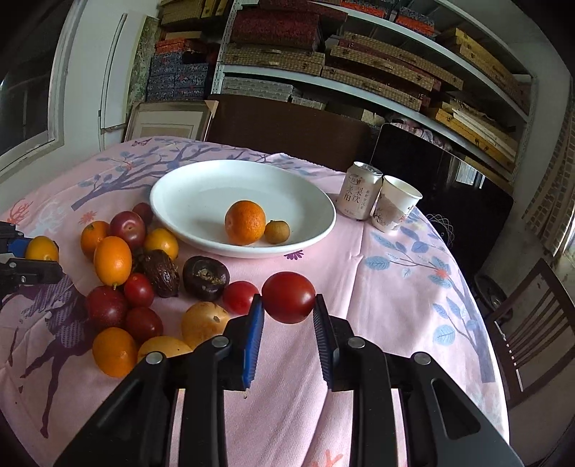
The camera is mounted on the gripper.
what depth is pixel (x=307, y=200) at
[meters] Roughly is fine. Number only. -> 0.35
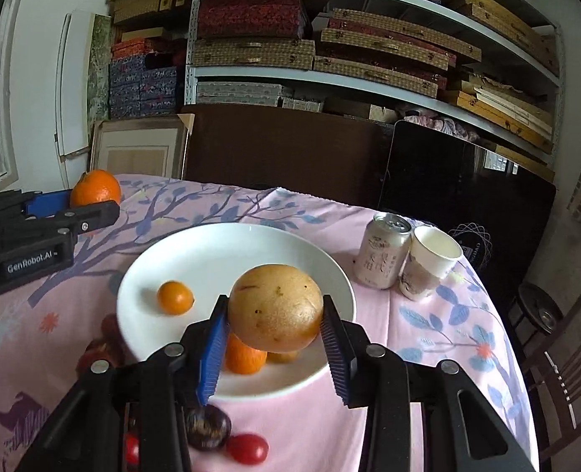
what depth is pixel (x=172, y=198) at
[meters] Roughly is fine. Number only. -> 0.47
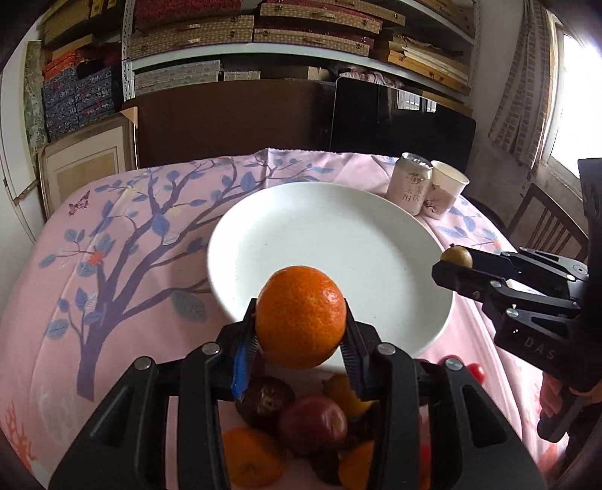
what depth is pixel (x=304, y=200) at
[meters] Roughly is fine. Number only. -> 0.31
